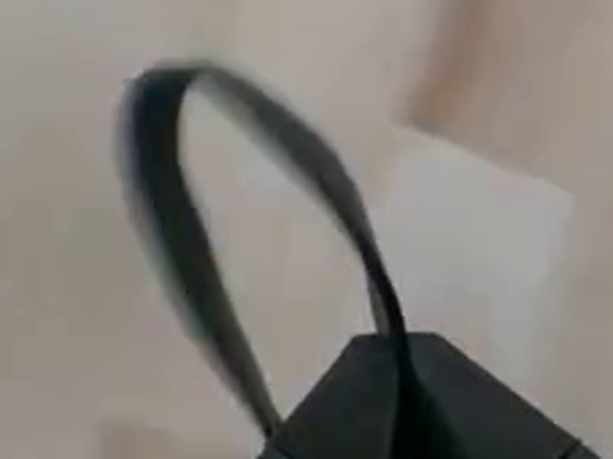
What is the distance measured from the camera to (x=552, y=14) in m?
0.186

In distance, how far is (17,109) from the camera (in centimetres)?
15.1

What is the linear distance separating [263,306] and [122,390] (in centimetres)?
3.0

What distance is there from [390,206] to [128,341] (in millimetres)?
57

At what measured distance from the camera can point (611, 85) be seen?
0.628 ft

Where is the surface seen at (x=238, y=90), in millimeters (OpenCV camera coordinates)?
(-12, -26, 163)

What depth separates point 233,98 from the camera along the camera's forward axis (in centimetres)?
16.3

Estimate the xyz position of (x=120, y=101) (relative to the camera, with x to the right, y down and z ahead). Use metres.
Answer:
(-0.033, -0.023, 0.156)

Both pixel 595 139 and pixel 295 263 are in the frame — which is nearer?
pixel 295 263

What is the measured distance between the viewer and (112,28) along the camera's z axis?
0.510 ft

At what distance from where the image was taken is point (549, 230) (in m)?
0.186

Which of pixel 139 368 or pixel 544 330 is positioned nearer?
pixel 139 368

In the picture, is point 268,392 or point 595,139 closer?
point 268,392

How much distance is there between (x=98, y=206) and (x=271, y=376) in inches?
1.78

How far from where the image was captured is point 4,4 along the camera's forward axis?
149mm

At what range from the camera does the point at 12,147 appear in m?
0.150

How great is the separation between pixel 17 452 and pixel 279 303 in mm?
53
